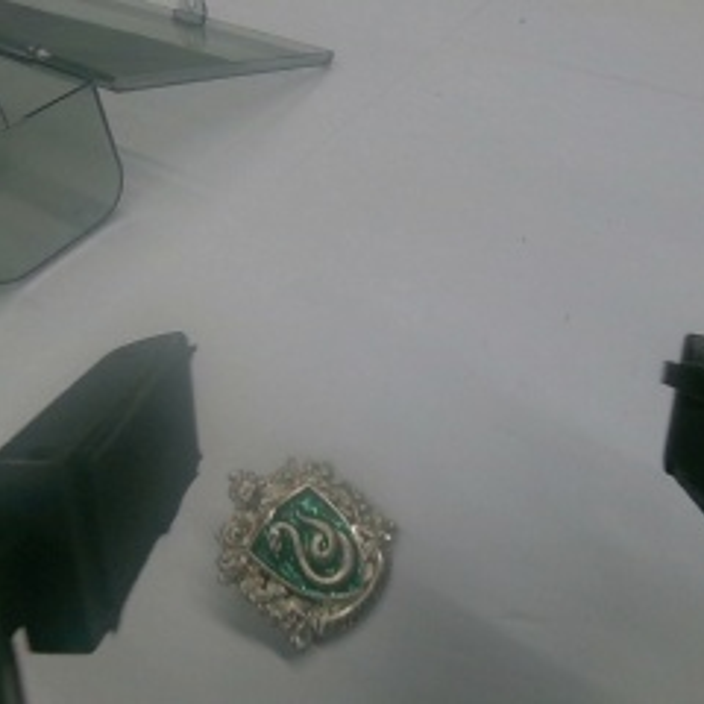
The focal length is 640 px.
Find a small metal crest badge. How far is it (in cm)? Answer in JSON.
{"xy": [306, 535], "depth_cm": 13.3}
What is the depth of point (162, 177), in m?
0.23
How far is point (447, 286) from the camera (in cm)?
19.7
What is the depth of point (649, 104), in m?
0.27
